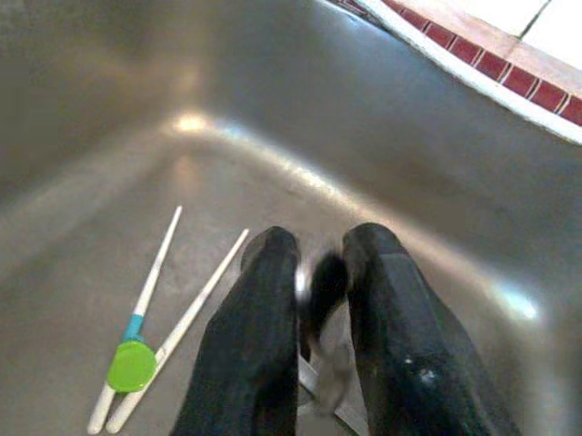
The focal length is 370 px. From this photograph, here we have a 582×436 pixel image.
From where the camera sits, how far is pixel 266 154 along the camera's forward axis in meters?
0.314

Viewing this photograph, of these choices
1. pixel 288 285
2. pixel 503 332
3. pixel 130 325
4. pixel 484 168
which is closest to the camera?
pixel 288 285

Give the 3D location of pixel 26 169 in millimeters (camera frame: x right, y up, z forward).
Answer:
(-160, 27, 220)

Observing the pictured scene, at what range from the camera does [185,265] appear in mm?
251

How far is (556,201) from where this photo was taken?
23.4 centimetres

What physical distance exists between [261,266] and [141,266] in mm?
189

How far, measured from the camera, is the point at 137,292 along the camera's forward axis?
0.228 m

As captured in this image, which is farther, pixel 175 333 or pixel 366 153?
pixel 366 153

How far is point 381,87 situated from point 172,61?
0.153 m

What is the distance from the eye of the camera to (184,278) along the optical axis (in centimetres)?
24.5

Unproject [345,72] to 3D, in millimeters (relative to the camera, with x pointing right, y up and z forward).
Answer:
(38, 98, 251)

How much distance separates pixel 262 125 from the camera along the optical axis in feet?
1.005

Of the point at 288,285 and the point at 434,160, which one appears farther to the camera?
the point at 434,160

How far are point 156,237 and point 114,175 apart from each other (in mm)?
57

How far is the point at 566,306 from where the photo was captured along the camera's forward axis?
0.842 feet

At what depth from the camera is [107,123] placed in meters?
0.260

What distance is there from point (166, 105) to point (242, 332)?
0.876ft
